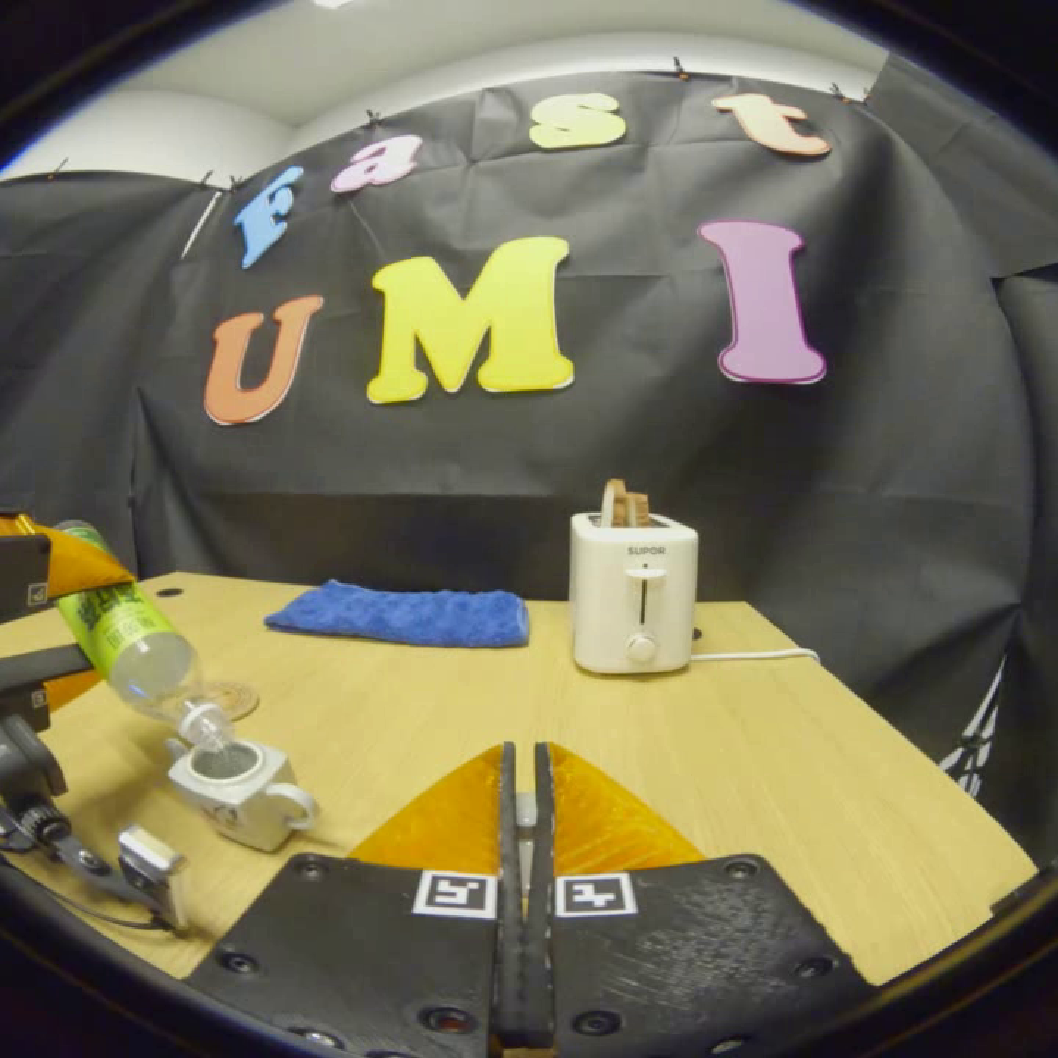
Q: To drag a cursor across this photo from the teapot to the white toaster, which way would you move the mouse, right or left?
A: right
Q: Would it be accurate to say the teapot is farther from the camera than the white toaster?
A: no
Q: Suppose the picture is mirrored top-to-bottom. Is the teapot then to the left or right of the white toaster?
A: left
